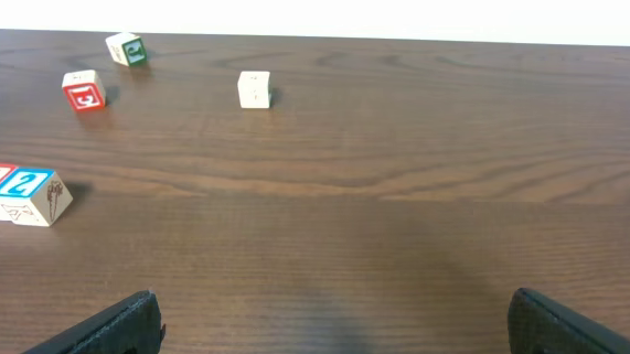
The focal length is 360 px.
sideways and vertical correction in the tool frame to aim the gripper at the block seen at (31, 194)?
left: 0.207 metres, then down: 0.036 metres
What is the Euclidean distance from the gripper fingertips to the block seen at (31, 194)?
approx 0.257 metres
